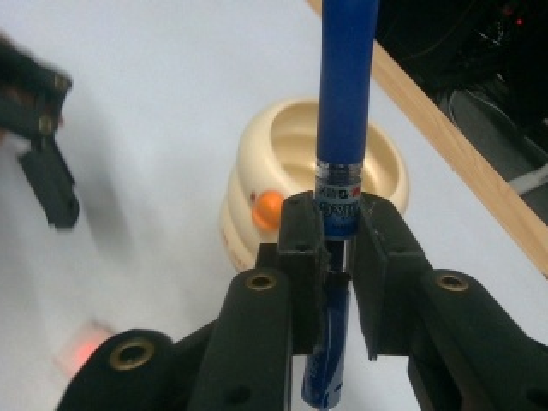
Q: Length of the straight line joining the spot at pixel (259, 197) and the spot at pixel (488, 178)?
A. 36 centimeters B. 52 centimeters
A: A.
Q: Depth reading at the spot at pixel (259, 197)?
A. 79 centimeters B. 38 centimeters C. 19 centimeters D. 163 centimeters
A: C.
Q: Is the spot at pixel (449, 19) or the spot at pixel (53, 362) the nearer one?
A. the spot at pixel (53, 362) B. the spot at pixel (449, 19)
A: A.
